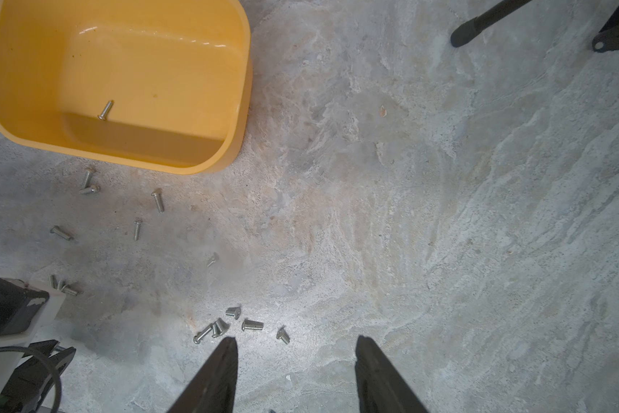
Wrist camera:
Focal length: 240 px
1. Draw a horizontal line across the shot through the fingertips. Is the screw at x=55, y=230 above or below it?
In the shot, the screw at x=55, y=230 is above the fingertips.
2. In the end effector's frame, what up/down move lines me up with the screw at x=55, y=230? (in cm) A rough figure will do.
It's 7 cm down in the gripper's frame.
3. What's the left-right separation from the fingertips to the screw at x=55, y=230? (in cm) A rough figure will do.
Probably 30 cm to the left.
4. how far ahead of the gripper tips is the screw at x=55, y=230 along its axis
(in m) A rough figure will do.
Close to 0.19 m.
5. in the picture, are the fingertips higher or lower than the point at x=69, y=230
The fingertips are lower in the picture.
